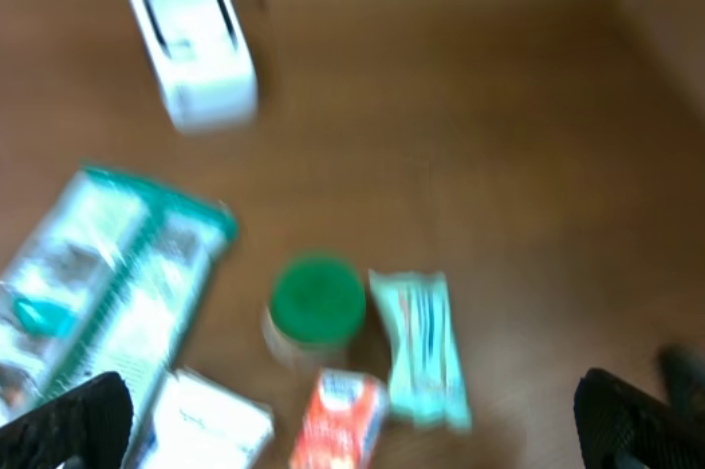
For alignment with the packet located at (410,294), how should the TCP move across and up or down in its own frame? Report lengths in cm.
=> 4.7 to the right / 13.1 down
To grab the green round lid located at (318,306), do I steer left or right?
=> left
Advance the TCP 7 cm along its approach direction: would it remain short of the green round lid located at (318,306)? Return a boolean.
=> True
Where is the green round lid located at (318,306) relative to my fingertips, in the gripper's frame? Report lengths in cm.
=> 2.5 to the left / 9.9 down / 17.8 forward
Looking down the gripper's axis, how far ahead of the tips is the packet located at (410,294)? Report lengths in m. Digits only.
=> 0.243
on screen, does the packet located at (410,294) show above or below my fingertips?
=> Above
